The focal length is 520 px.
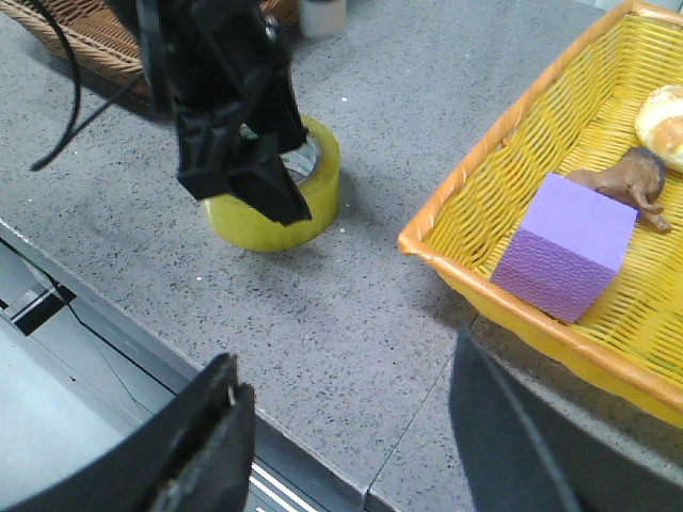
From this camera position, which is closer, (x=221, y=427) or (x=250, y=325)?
(x=221, y=427)

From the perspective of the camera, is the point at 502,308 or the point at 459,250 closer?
the point at 502,308

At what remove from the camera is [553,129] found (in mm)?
443

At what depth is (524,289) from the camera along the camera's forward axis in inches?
13.50

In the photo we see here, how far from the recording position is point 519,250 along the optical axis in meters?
0.325

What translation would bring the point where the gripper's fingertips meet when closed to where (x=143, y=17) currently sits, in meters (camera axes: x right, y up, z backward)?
(-0.085, 0.128, -0.108)

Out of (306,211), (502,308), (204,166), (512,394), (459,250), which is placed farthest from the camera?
(459,250)

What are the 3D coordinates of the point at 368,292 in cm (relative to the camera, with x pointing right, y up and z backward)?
(2.2, -3.5, -37.4)

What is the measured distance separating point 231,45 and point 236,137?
45 mm

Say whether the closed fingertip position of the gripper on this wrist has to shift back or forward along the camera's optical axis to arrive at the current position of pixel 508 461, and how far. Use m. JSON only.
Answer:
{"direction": "back", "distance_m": 0.035}

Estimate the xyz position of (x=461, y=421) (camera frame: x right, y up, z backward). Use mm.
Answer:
(25, -36, -107)

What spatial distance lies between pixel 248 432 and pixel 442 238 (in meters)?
0.244

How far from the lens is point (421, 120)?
50.2 cm

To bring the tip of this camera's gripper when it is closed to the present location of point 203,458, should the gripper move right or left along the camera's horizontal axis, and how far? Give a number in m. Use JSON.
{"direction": "left", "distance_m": 0.024}

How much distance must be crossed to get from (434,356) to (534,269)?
8.4 cm

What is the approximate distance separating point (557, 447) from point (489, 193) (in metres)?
0.319

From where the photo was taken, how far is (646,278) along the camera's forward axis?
1.225ft

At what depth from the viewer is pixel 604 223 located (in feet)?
1.057

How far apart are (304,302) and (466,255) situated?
0.117 meters

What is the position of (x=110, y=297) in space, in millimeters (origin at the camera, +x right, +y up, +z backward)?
(-158, -37, -367)

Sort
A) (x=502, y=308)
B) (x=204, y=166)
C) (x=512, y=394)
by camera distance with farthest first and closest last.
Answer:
(x=502, y=308) > (x=204, y=166) > (x=512, y=394)

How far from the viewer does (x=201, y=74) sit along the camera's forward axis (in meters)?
0.267

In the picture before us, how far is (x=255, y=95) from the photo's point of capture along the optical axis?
27.8cm

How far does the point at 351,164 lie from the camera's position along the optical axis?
0.459 metres

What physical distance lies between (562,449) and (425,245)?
0.235 metres

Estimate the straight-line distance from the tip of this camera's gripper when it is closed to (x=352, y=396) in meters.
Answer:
0.218

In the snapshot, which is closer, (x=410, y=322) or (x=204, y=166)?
(x=204, y=166)
